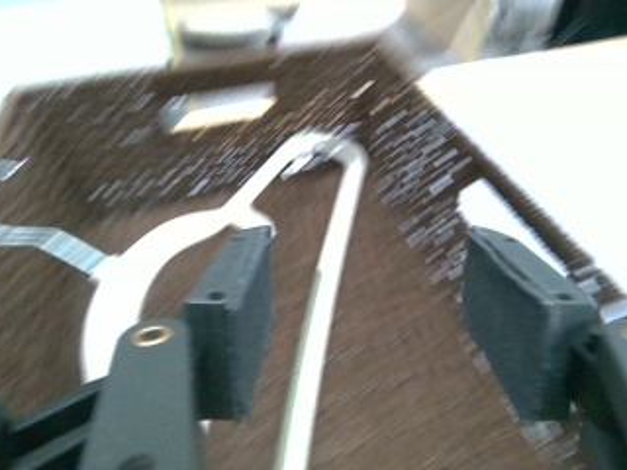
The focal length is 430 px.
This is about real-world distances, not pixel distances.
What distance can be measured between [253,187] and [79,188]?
0.441 feet

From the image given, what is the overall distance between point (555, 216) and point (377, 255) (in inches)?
5.78

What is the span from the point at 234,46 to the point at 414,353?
1770 millimetres

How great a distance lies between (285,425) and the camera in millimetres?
243

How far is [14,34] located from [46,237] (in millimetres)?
1161

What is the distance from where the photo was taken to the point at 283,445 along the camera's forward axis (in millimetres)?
236

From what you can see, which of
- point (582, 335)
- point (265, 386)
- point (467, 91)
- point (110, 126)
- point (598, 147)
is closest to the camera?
point (582, 335)

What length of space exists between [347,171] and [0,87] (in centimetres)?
124.1

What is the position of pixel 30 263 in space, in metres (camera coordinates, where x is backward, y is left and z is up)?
(-0.243, 0.161, -0.016)

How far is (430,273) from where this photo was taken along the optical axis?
308 mm

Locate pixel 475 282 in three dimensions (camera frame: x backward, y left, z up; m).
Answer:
(-0.095, -0.037, -0.011)

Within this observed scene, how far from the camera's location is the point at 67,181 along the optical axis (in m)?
0.31

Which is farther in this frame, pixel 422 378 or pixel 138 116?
pixel 138 116

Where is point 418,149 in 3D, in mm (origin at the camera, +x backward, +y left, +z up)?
(-292, -73, 59)

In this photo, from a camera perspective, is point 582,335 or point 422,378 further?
point 422,378

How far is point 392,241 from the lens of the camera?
1.090ft

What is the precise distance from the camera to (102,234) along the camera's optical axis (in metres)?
0.34

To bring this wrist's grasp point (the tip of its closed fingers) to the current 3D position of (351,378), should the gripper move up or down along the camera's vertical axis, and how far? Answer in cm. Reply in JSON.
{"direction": "down", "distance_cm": 8.2}

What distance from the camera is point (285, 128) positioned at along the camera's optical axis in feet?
1.15

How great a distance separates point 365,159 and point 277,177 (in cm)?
8.0

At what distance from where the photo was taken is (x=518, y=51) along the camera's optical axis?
187.5cm

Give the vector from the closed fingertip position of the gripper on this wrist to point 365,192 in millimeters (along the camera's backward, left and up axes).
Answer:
(-253, -32, 43)

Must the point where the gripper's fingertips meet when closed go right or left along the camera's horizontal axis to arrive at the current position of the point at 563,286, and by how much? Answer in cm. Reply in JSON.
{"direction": "right", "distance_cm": 3.1}

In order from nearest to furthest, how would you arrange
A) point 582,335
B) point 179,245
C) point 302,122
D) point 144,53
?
point 582,335 → point 179,245 → point 302,122 → point 144,53

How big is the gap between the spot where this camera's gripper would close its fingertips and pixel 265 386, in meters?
0.17

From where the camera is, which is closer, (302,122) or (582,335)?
(582,335)

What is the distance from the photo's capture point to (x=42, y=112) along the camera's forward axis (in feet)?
0.91
